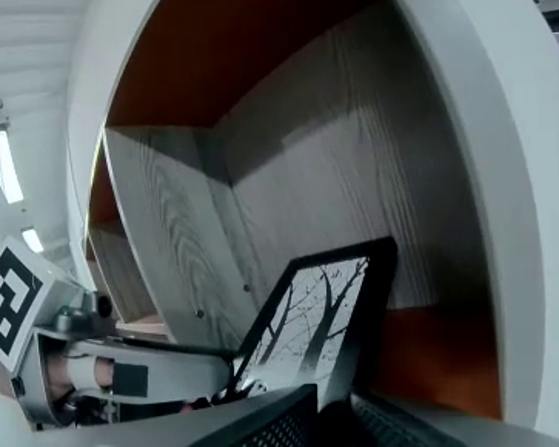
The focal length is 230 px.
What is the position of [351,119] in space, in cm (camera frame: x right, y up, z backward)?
(5.7, 8.9, -18.7)

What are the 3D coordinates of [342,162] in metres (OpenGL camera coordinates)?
(0.053, 0.054, -0.200)

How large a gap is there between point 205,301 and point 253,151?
168 mm

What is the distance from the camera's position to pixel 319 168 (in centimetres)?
21.6

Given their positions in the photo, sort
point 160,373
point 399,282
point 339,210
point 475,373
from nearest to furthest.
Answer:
point 475,373 < point 160,373 < point 399,282 < point 339,210

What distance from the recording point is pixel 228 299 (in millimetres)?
254

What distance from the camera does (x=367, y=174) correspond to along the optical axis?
0.19 m

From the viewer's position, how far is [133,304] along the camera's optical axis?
16.92 inches

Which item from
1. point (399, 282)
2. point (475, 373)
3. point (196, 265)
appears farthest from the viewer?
point (196, 265)

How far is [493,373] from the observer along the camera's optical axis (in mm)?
66

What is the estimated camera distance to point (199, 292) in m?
0.23

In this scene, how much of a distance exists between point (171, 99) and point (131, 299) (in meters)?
0.38

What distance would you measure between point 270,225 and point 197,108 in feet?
0.51

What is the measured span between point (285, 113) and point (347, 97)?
6.6 centimetres

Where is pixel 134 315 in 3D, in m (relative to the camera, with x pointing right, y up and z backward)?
(-0.296, -0.165, -0.423)

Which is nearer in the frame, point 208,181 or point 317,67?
point 317,67

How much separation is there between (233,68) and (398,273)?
0.802 feet

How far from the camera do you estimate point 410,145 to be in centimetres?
15.9

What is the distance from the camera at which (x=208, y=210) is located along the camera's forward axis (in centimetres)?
27.4

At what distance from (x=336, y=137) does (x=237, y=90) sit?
129 millimetres

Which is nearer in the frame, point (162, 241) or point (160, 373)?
point (160, 373)

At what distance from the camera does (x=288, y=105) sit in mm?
227

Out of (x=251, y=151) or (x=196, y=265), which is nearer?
(x=196, y=265)
